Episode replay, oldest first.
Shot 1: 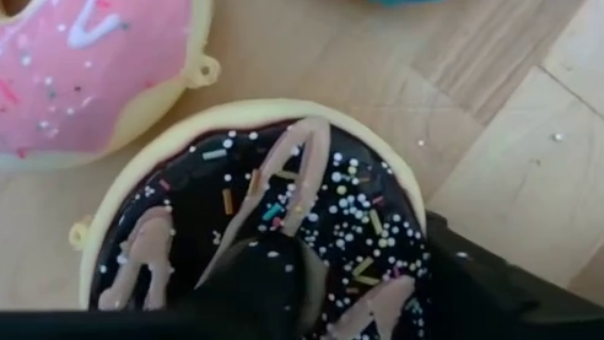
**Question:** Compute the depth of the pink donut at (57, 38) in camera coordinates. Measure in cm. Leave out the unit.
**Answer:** 7.3

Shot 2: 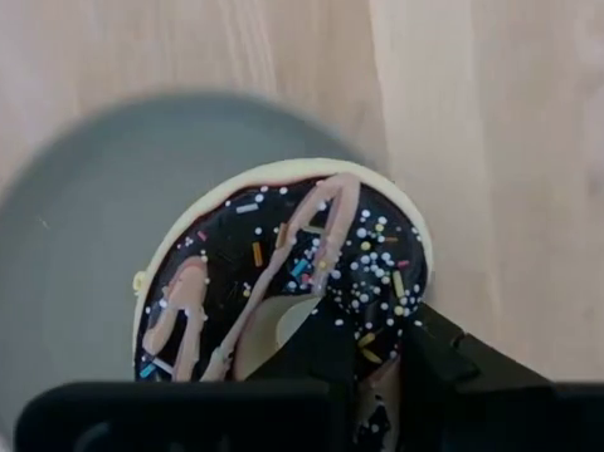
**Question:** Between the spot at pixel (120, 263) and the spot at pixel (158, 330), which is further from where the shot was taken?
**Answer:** spot at pixel (120, 263)

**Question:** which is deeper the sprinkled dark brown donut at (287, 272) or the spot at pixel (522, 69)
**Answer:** spot at pixel (522, 69)

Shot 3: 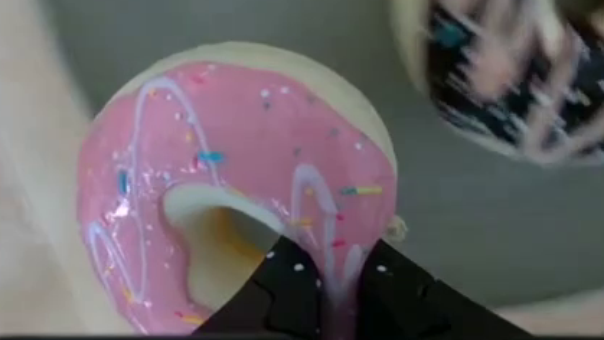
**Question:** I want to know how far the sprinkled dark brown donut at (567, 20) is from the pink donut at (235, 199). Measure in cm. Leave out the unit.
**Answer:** 8.6

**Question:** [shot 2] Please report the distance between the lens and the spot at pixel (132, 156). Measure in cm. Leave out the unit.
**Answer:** 18.9

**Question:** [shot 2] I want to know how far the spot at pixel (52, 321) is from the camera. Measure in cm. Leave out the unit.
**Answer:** 20.0

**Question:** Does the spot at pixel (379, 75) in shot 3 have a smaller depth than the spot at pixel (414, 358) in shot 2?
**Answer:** no

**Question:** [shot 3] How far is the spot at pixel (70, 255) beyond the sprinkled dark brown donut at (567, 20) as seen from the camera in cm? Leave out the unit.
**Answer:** 9.1

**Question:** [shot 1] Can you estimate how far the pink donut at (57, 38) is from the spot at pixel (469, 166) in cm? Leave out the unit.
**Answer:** 9.7

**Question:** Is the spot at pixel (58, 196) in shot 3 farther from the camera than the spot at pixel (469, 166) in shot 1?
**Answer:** yes

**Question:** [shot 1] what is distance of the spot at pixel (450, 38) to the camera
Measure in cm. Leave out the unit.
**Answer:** 9.8

